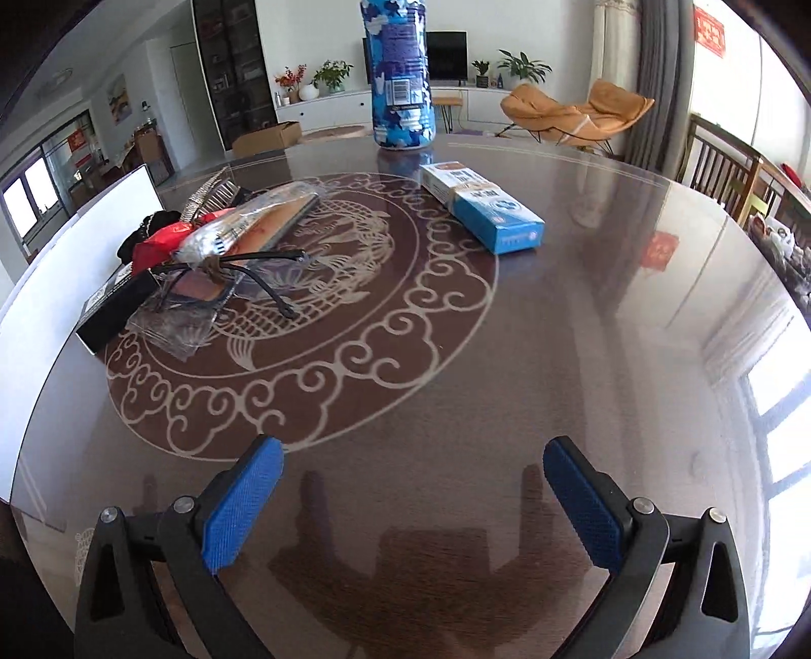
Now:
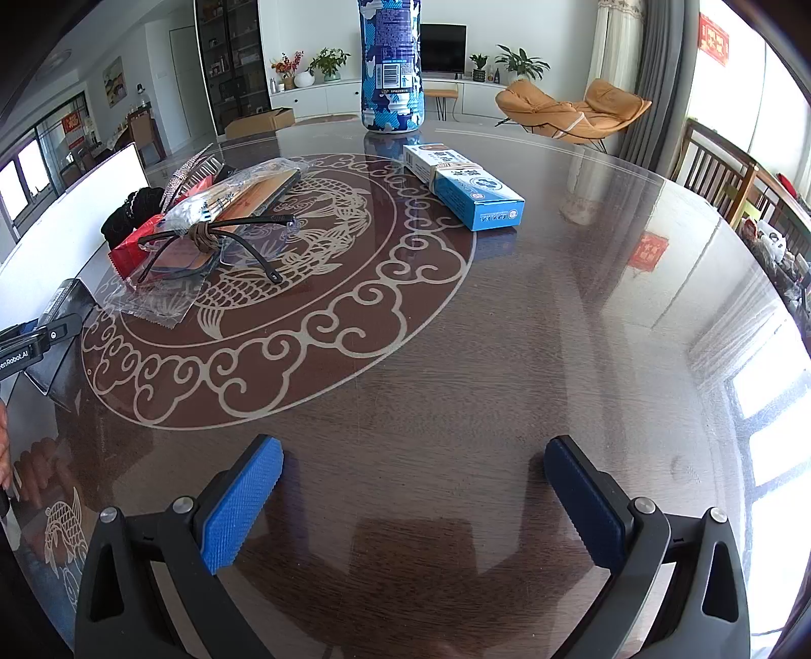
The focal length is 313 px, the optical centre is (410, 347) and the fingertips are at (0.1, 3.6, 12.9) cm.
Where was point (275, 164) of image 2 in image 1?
[291, 189]
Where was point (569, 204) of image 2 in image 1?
[579, 206]
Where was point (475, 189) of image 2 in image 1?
[495, 211]
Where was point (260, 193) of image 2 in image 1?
[276, 220]
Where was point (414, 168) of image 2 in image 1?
[431, 188]
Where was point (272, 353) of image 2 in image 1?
[308, 384]
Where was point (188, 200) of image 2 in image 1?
[202, 231]
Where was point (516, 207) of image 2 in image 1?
[535, 228]
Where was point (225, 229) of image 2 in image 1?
[236, 264]
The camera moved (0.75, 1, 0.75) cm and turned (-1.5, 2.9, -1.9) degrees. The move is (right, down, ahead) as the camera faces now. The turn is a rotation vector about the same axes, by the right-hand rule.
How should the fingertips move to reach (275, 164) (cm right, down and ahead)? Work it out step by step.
Same point in image 1: (291, 189)
Lens distortion: too large to triangulate
Depth by eye ≈ 22.5 cm
Right of the camera ≈ -12.1 cm
Down from the camera ≈ -16.4 cm
Offset = (right, down, depth) − fingertips = (-12.1, -16.4, 22.5) − (0.1, 3.6, 12.9) = (-12.2, -20.0, 9.6) cm
Would the fingertips close on that exact spot? no
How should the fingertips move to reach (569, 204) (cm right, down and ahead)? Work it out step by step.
Same point in image 1: (579, 206)
Lens distortion: too large to triangulate
Depth by eye ≈ 23.7 cm
Right of the camera ≈ 14.5 cm
Down from the camera ≈ -13.2 cm
Offset = (right, down, depth) − fingertips = (14.5, -13.2, 23.7) − (0.1, 3.6, 12.9) = (14.4, -16.8, 10.8) cm
Would the fingertips close on that exact spot? no
